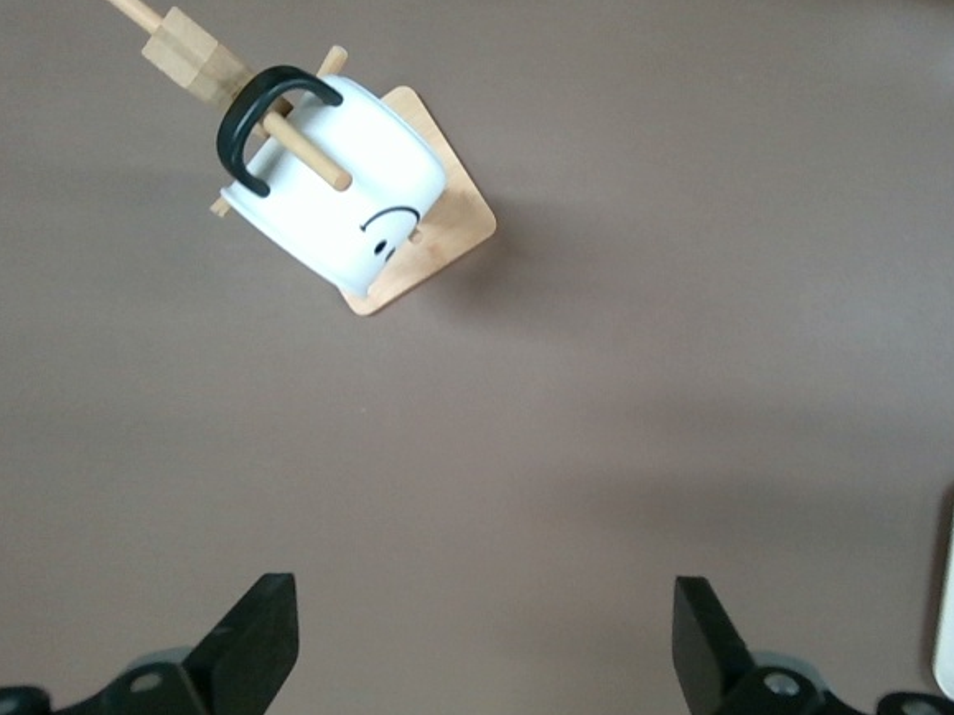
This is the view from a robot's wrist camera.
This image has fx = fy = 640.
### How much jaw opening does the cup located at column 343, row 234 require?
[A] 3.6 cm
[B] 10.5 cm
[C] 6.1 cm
[B] 10.5 cm

